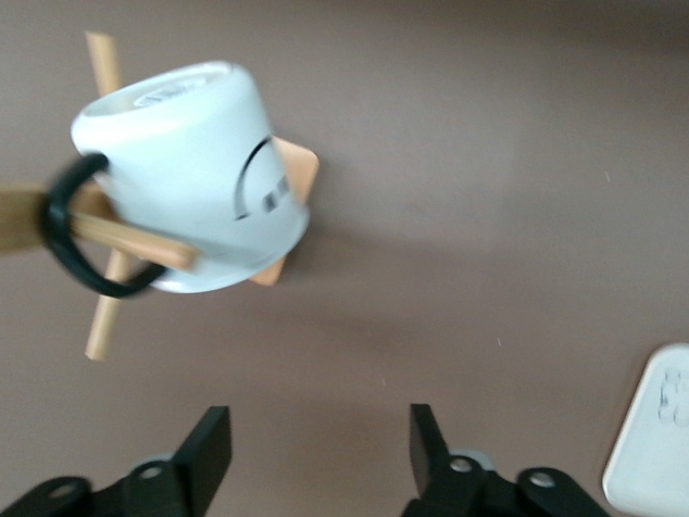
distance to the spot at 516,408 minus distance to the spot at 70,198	333mm
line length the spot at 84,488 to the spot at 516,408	508mm
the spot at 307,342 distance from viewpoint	507mm
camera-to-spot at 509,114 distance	458mm
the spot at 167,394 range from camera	525mm
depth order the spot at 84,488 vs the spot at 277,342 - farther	The spot at 277,342
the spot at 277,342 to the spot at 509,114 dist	371mm
